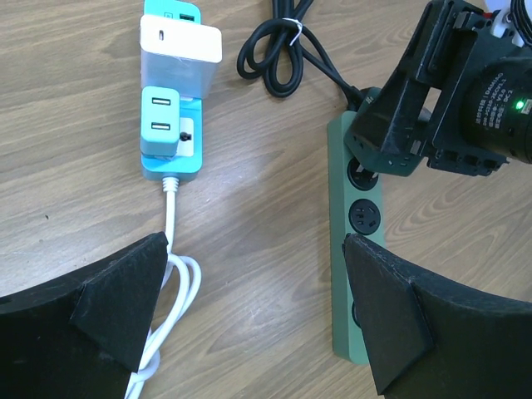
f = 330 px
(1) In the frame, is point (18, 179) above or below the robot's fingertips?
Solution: In the frame, point (18, 179) is above the robot's fingertips.
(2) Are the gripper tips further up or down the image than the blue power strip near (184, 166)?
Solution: The gripper tips are further down in the image.
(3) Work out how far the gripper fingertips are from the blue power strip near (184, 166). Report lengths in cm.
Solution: I'd put it at 14.1 centimeters.
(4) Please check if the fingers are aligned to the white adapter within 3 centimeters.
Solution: nope
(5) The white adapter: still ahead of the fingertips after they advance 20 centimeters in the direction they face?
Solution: nope
